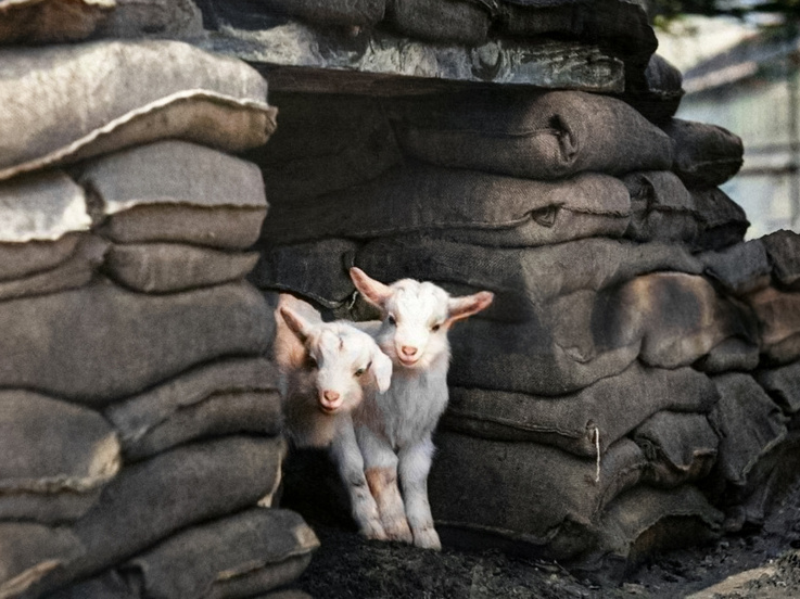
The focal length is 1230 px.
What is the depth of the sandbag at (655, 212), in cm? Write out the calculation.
Endpoints: (629, 224), (698, 223)
Real span: about 28.1 cm
Span in pixels = sqrt((698 - 629)^2 + (224 - 223)^2) = 69 px
Distance from the camera = focal length * real span / span in pixels = 1230 * 28.1 / 69 = 500.9 cm
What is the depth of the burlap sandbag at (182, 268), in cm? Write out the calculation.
Endpoints: (103, 267), (254, 267)
Real span: about 32.4 cm
Span in pixels = 254 - 103 = 151 px
Distance from the camera = focal length * real span / span in pixels = 1230 * 32.4 / 151 = 263.9 cm
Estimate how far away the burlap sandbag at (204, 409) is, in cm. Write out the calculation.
Endpoints: (105, 414), (278, 380)
Real span: about 39.3 cm
Span in pixels = sqrt((278 - 105)^2 + (414 - 380)^2) = 176 px
Distance from the camera = focal length * real span / span in pixels = 1230 * 39.3 / 176 = 274.7 cm
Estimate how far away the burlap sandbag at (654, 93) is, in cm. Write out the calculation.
Endpoints: (657, 53), (657, 124)
Real span: about 30.6 cm
Span in pixels = 124 - 53 = 71 px
Distance from the camera = focal length * real span / span in pixels = 1230 * 30.6 / 71 = 530.1 cm
